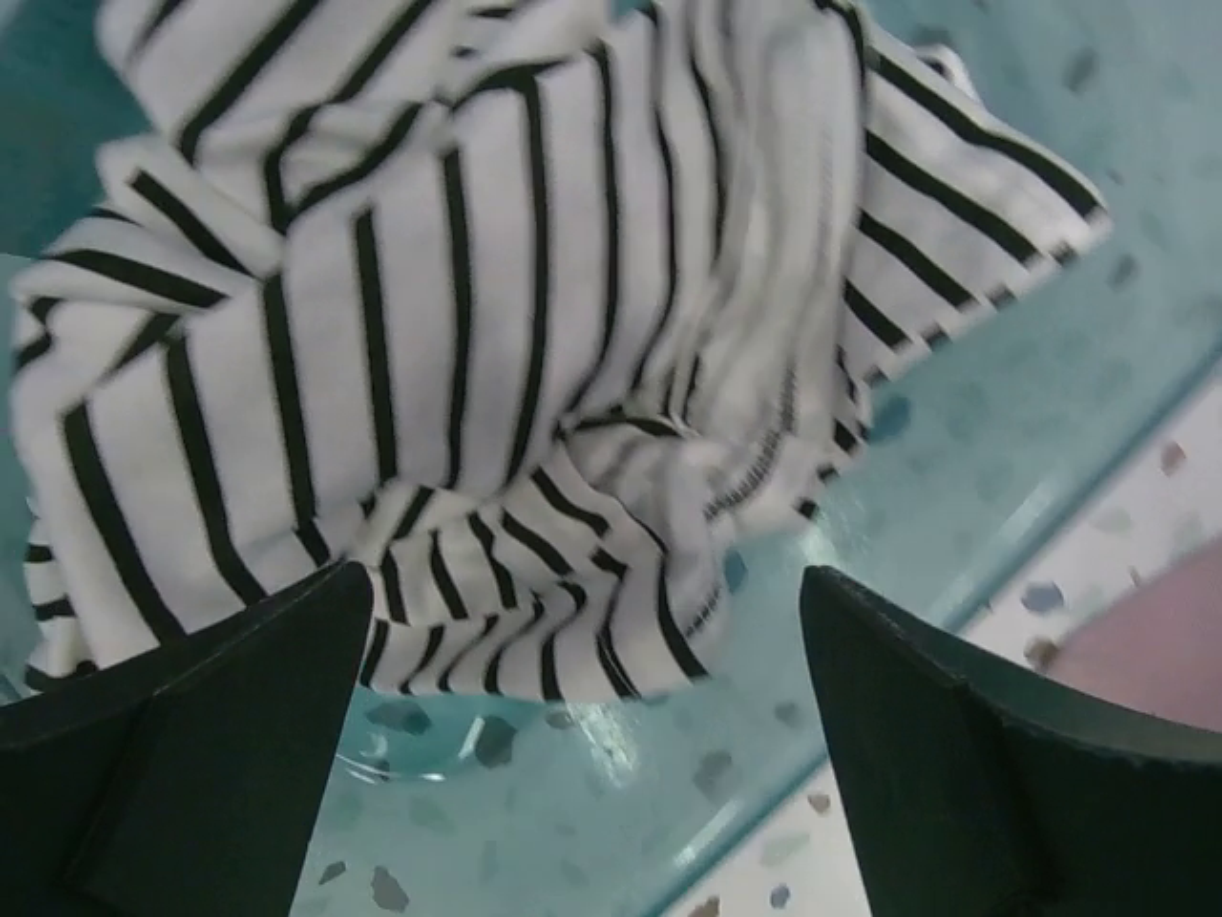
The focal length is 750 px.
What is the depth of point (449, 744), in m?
0.262
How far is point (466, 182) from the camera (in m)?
0.166
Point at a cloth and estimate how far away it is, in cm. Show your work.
Pixel: (510, 306)
Endpoints: (18, 350), (934, 350)
Apparent size = 934 - 18 = 916 px
Physical size ~ 21.4 cm
Distance = focal length * physical size / apparent size = 750 * 21.4 / 916 = 17.5 cm
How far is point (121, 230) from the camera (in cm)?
16.4
